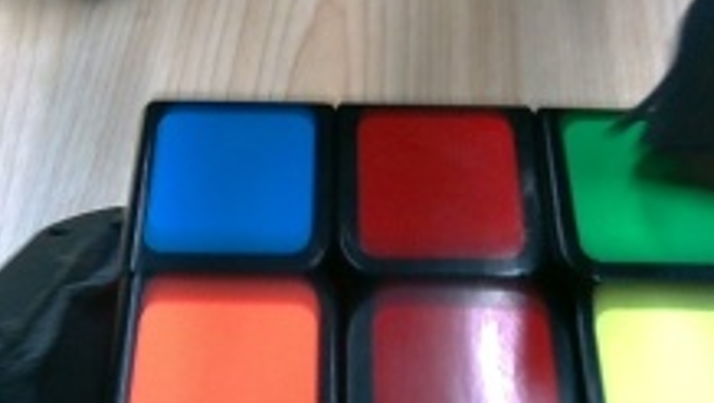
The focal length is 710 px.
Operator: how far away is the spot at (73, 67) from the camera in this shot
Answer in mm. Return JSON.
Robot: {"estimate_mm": 142}
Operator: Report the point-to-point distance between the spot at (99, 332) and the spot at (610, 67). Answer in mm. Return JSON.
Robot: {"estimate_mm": 120}
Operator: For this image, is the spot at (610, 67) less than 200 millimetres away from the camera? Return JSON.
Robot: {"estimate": true}
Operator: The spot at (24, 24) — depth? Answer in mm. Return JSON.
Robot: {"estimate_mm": 147}
